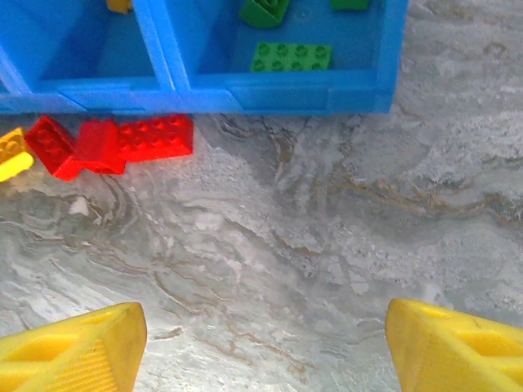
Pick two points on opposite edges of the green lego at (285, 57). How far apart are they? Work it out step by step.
True span ≈ 6.3 cm
Edges: (254, 57), (331, 57)
Span in pixels = 331 - 254 = 77 px
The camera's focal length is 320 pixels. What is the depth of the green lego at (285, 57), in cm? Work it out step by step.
Distance = focal length × true span / span in pixels = 320 × 6.3 / 77 = 26.2 cm
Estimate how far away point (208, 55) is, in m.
0.253
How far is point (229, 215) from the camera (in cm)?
26.0
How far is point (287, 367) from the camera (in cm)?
21.9
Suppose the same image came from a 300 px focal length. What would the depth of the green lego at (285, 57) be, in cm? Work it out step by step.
Distance = focal length × true span / span in pixels = 300 × 6.3 / 77 = 24.5 cm
